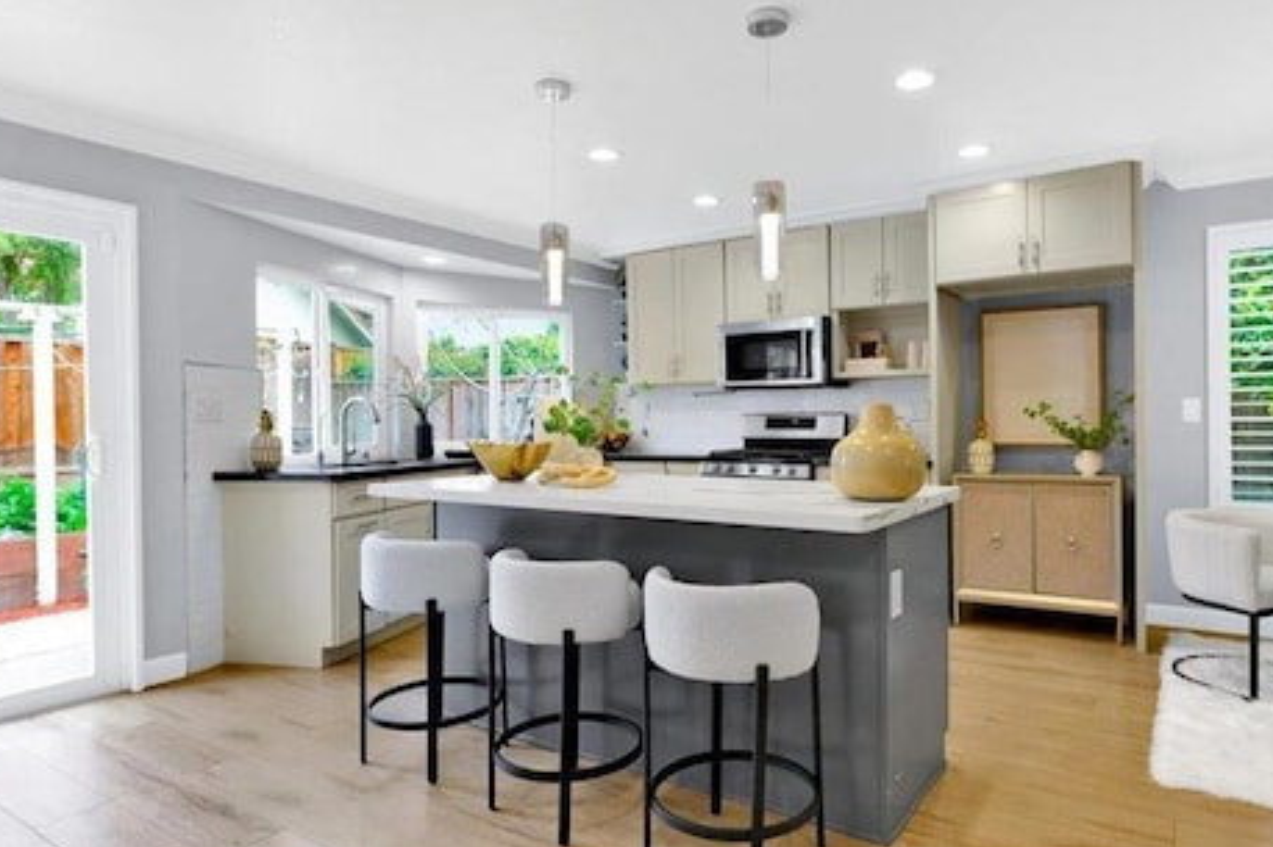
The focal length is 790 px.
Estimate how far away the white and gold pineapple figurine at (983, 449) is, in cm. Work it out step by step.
Edges: (981, 416), (981, 475)
Physical size ≈ 34.1 cm
Size in pixels = 475 − 416 = 59 px
Distance = focal length × physical size / size in pixels = 790 × 34.1 / 59 = 456.6 cm
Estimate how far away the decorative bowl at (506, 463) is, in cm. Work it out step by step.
Edges: (470, 445), (552, 445)
Physical size ≈ 29.4 cm
Size in pixels = 552 − 470 = 82 px
Distance = focal length × physical size / size in pixels = 790 × 29.4 / 82 = 283.2 cm
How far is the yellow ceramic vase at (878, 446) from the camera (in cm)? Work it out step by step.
Edges: (878, 401), (878, 502)
Physical size ≈ 27.8 cm
Size in pixels = 502 − 401 = 101 px
Distance = focal length × physical size / size in pixels = 790 × 27.8 / 101 = 217.4 cm
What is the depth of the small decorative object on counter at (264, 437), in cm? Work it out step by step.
Edges: (266, 408), (266, 474)
Physical size ≈ 33.8 cm
Size in pixels = 474 − 408 = 66 px
Distance = focal length × physical size / size in pixels = 790 × 33.8 / 66 = 404.6 cm
